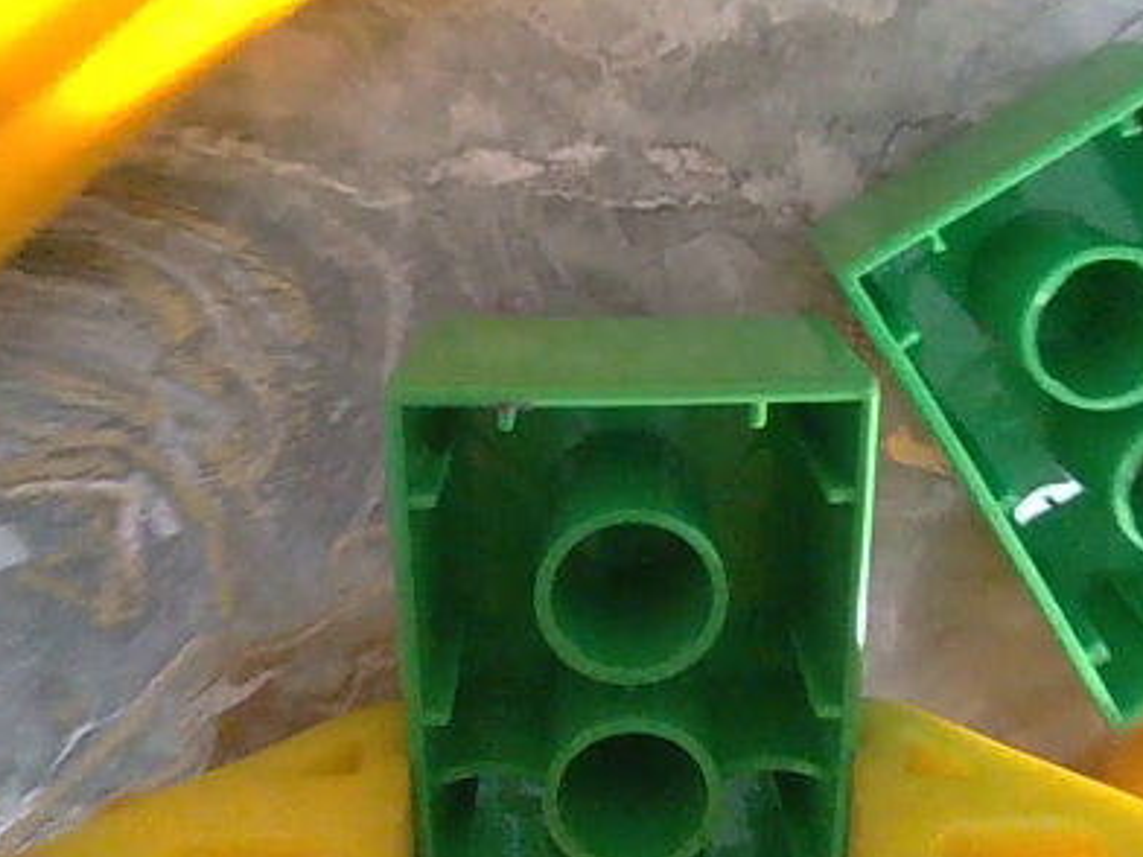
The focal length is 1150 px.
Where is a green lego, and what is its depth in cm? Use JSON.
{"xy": [631, 502], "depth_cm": 7.6}
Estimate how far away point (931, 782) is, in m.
0.076
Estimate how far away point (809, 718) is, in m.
0.084
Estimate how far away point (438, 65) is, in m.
0.107
